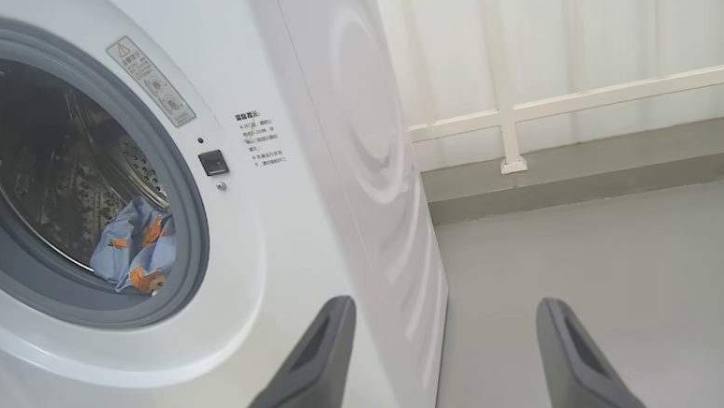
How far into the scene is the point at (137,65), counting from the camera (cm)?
43.7
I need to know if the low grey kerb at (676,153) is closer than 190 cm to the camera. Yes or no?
Yes.
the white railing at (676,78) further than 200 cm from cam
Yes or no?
No.
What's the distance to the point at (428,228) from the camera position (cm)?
85.9
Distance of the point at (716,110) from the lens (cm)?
121.2
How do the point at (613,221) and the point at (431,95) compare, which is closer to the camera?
point at (613,221)
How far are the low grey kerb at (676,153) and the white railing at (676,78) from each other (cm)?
20.0
